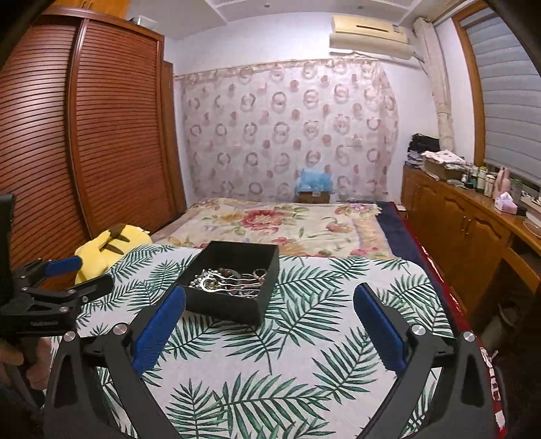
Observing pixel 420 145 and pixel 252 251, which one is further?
pixel 420 145

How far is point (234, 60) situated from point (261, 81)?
1.359 ft

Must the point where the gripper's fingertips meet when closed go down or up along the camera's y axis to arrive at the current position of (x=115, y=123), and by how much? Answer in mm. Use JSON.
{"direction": "up", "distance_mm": 591}

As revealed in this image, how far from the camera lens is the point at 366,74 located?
1.493 m

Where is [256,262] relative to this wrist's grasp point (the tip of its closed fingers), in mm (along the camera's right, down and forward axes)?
(-23, 24, 232)

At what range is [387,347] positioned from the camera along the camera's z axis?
6.6 cm

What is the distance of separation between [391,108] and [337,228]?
5.109ft

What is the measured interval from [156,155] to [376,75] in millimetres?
2129

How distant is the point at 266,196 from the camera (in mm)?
2257

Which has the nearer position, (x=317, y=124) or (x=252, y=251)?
(x=252, y=251)

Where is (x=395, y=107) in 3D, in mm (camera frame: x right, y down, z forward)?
(1285, -1230, 1567)

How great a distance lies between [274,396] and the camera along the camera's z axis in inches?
6.60

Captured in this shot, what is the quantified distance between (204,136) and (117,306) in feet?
7.143

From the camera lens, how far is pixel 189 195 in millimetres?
2375

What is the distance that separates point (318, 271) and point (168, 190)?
1313mm

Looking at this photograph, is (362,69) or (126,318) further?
(362,69)

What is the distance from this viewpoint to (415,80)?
1365 millimetres

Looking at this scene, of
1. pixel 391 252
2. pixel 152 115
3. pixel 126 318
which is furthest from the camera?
pixel 152 115

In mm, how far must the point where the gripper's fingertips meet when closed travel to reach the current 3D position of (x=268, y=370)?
146

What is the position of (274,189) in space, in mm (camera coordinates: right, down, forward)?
(56, -407, 2217)

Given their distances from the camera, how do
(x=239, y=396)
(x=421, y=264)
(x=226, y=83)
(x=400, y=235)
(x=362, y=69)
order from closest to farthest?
(x=239, y=396) → (x=421, y=264) → (x=400, y=235) → (x=362, y=69) → (x=226, y=83)

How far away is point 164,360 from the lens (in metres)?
0.206

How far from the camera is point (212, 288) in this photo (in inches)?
11.72

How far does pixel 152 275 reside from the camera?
37.5 centimetres

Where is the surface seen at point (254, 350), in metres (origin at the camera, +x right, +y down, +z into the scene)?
(-0.019, 0.153, 0.227)

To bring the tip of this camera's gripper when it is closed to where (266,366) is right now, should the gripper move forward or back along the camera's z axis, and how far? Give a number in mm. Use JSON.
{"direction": "forward", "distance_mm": 76}

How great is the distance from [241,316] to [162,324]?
191 mm
